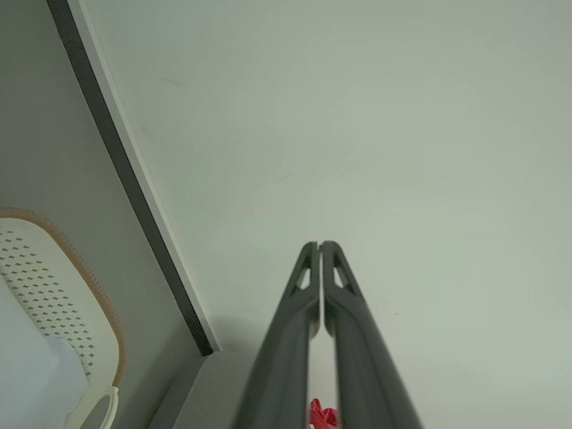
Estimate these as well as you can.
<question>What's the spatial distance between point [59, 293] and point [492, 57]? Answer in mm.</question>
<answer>755 millimetres</answer>
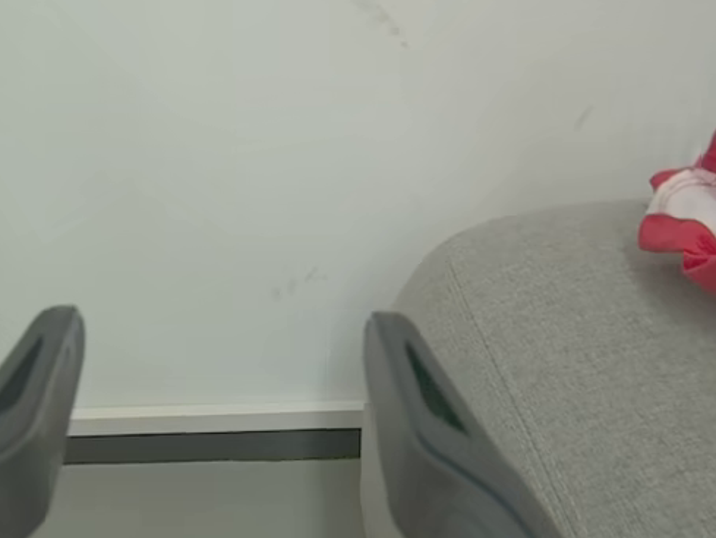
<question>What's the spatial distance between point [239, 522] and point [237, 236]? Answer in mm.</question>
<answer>271 millimetres</answer>
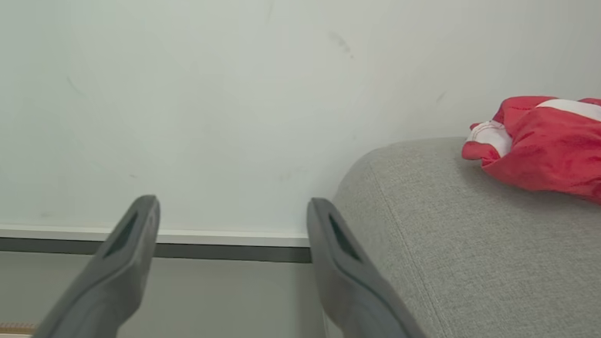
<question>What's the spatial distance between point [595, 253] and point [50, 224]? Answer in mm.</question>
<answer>823 millimetres</answer>
